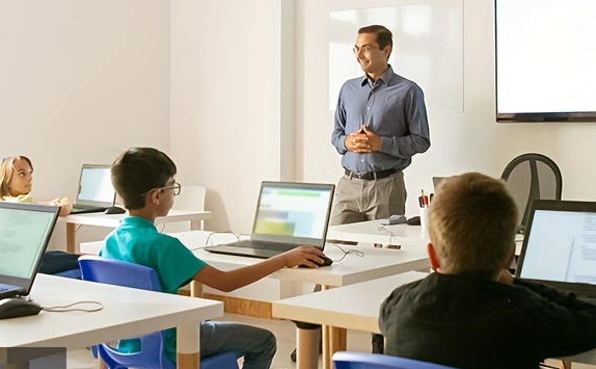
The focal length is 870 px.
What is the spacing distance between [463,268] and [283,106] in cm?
421

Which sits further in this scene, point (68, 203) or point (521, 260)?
point (68, 203)

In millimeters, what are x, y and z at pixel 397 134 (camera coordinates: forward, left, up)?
(4643, -528, 265)

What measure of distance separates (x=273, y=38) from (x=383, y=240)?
2609 mm

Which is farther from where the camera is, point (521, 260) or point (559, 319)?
point (521, 260)

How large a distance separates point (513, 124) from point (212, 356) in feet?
9.15

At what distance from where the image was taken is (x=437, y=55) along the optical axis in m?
5.14

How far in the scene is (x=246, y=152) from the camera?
604 centimetres

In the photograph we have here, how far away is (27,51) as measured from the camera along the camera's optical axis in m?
5.53

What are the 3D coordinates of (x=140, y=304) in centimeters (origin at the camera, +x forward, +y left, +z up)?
(222, 40, -30)

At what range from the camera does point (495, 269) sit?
1684mm

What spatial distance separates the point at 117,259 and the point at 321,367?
196cm

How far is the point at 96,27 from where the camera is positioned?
594 cm

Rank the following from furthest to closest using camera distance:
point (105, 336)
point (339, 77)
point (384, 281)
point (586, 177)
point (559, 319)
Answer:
point (339, 77) → point (586, 177) → point (384, 281) → point (105, 336) → point (559, 319)

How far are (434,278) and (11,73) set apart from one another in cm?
436

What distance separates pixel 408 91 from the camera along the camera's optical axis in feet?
14.9

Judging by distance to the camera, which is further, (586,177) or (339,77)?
(339,77)

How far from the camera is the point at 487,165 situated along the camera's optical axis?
4995mm

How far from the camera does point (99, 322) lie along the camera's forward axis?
199 centimetres

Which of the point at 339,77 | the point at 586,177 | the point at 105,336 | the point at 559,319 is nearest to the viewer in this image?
the point at 559,319

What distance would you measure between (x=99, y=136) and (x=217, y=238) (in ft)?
8.73

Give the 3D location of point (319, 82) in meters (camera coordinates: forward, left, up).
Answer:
(5.77, -0.14, 0.67)

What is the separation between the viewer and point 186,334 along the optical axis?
2192 mm
